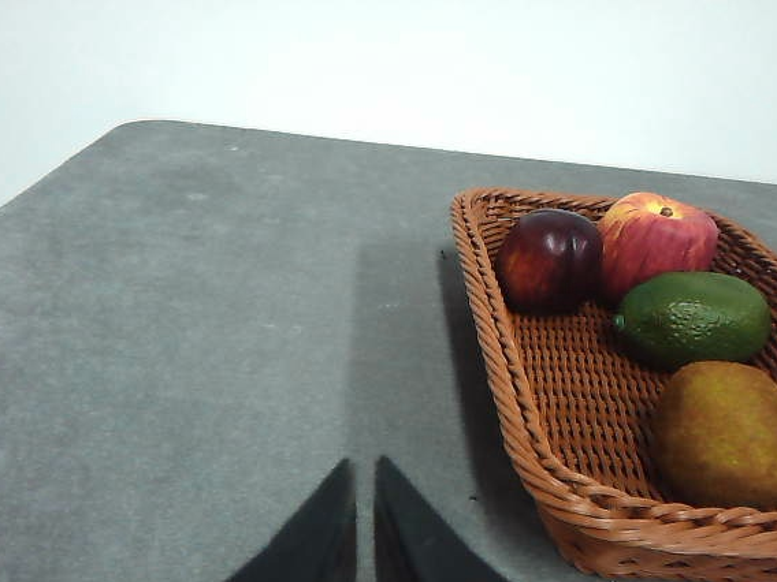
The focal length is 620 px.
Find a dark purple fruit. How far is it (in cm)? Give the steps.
Pixel: (550, 260)
Edge pixels: (548, 208), (548, 313)
Apparent size = 313 - 208 = 105 px
Actual size ≈ 6.4 cm
Distance from the camera = focal length * actual size / apparent size = 620 * 6.4 / 105 = 37.8 cm
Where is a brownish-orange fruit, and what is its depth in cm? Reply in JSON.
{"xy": [725, 433], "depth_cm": 24.2}
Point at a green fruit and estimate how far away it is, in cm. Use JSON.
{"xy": [694, 317], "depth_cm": 32.4}
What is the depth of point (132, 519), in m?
0.247
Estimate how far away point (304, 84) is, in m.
0.677
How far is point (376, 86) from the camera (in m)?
0.679
